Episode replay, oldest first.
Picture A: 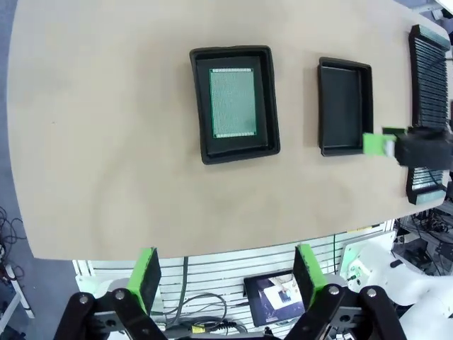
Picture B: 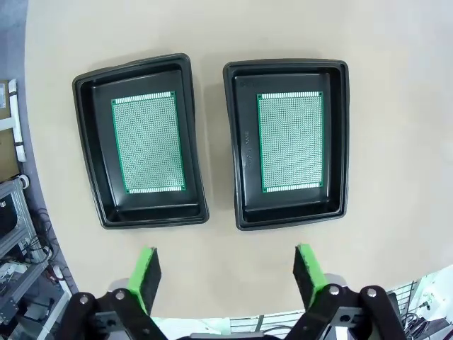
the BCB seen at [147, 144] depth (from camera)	11.6 in
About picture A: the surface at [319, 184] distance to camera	20.2 in
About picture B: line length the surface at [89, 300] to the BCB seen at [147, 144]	8.8 in
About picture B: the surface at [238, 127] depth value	11.3 in
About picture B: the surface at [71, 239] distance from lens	13.3 in
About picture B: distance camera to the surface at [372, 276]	14.6 in
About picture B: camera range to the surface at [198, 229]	13.1 in
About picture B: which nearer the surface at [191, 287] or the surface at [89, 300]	The surface at [89, 300]
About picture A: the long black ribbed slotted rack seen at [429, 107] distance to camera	20.4 in
